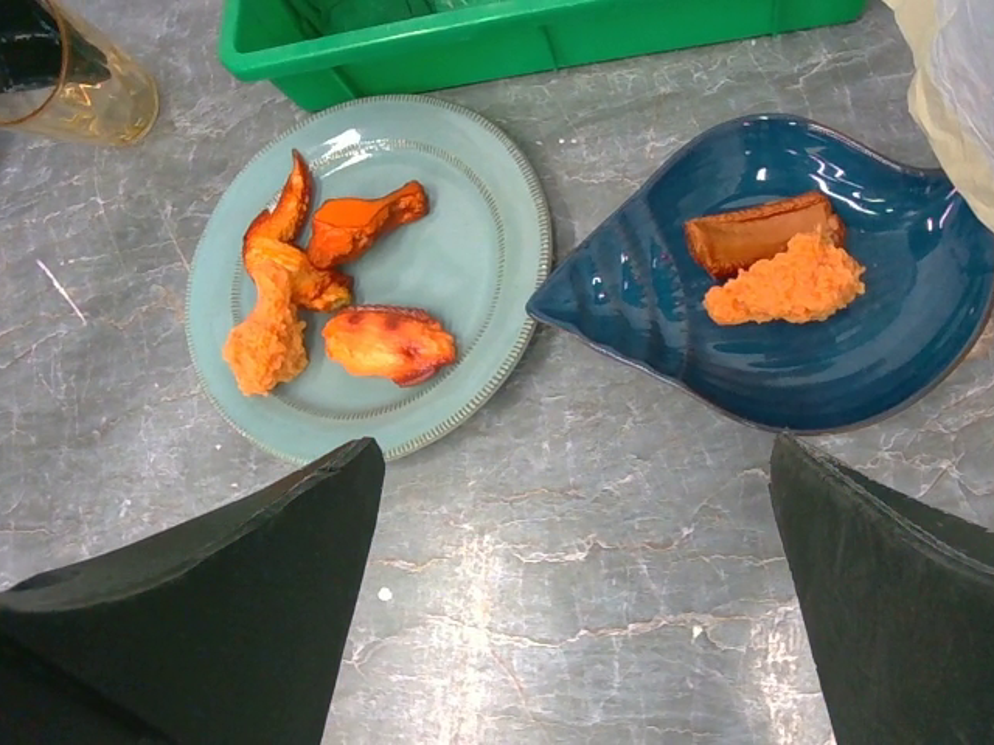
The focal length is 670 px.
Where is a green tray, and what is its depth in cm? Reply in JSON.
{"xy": [337, 50], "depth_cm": 36.1}
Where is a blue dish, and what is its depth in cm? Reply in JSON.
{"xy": [808, 379], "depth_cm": 31.1}
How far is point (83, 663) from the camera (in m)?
0.061
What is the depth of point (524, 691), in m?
0.319
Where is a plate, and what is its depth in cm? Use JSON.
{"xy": [460, 264], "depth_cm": 37.1}
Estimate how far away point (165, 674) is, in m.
0.073
